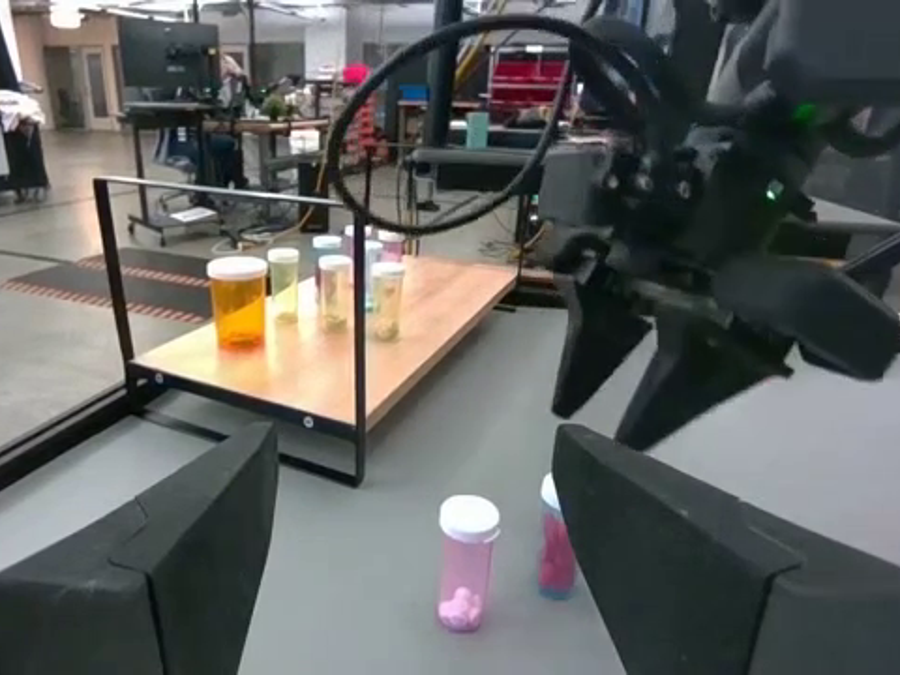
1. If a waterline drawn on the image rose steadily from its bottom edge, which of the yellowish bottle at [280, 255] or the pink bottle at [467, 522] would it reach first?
The pink bottle.
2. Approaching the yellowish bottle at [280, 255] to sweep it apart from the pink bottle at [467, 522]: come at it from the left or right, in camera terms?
Right.
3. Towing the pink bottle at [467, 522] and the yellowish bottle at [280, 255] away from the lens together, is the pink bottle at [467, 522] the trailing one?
Yes.
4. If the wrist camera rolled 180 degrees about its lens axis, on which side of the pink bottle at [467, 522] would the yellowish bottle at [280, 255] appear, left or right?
Right.
